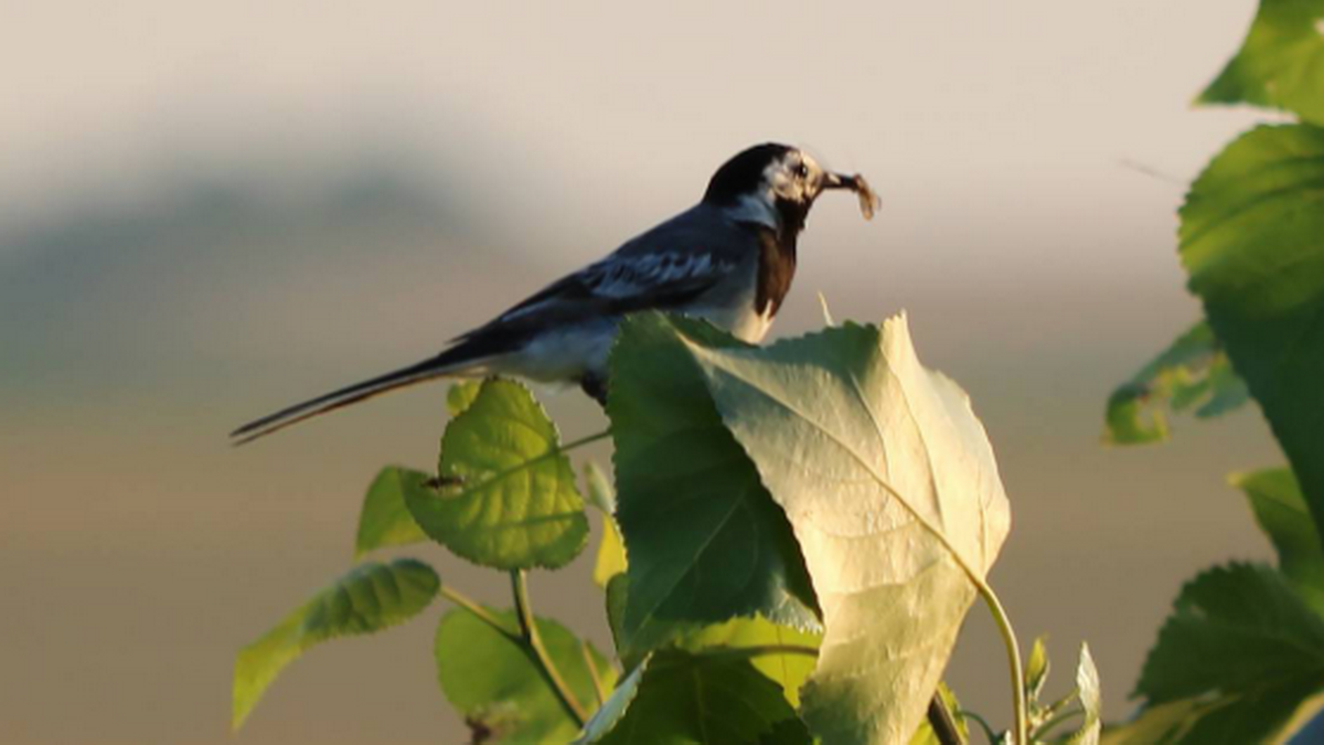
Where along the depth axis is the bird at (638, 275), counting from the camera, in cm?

73.3 cm

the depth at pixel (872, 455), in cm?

23.8 cm

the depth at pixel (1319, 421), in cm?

25.2 cm

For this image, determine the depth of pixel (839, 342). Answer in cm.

23.8 cm

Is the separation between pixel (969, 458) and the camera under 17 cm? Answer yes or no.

No

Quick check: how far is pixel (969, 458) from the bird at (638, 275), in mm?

491 mm

